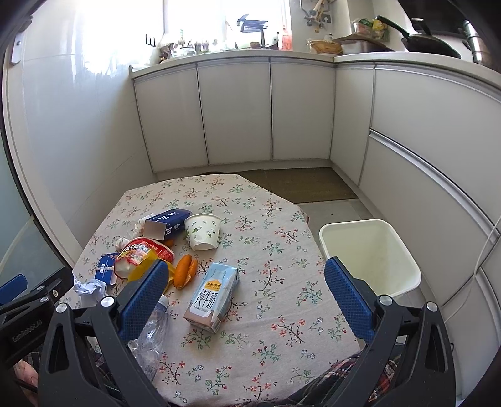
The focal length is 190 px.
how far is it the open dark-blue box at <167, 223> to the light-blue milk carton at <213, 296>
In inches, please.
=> roughly 7 in
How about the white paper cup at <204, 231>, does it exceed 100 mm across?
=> no
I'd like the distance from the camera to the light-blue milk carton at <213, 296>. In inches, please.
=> roughly 11 in
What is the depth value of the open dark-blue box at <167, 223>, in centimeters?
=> roughly 37 cm
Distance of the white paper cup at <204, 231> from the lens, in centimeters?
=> roughly 40 cm
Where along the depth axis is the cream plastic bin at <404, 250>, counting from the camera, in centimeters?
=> roughly 34 cm
